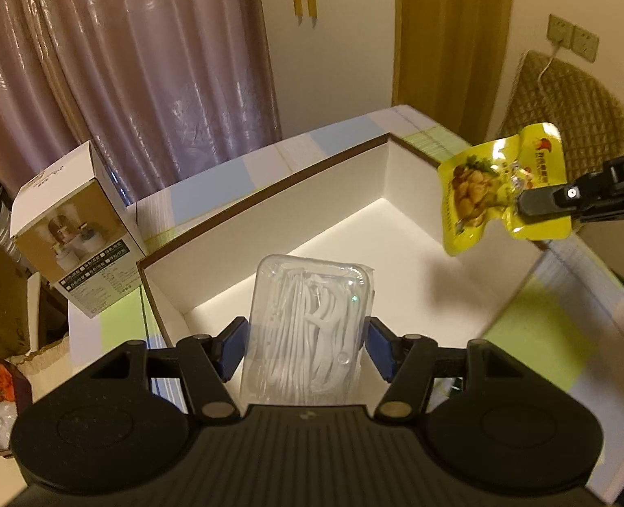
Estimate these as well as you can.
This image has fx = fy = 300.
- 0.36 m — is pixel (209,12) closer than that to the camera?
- no
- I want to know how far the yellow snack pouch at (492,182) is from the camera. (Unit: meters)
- About 0.185 m from the camera.
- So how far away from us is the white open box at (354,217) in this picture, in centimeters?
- Maybe 43.6 cm.
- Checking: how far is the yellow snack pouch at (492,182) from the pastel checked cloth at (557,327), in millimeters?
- Just about 280 mm.
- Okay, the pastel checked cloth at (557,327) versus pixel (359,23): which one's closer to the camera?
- the pastel checked cloth at (557,327)
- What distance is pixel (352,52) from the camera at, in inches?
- The depth is 26.5 in.
